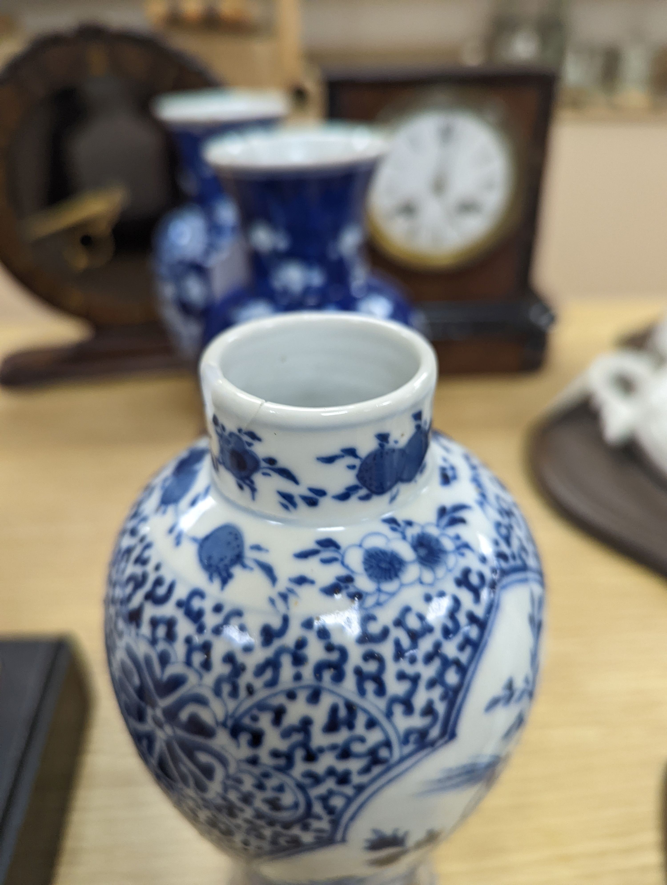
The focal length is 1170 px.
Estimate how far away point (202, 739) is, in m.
0.48
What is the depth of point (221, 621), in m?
0.47
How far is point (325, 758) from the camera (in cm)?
47.0
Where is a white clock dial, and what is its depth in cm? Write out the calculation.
Pixel: (441, 188)
Edge pixels: (398, 257), (484, 118)
Apparent span = sqrt((484 - 398)**2 + (257 - 118)**2) = 163 px
Actual span ~ 12.7 cm
Distance = focal length * actual span / apparent span = 1170 * 12.7 / 163 = 91.2 cm
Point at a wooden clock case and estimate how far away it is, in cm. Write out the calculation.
Pixel: (499, 275)
Edge pixels: (440, 68), (504, 371)
Apparent span = sqrt((504 - 440)**2 + (371 - 68)**2) = 310 px
Actual span ~ 25.0 cm
Distance = focal length * actual span / apparent span = 1170 * 25.0 / 310 = 94.4 cm
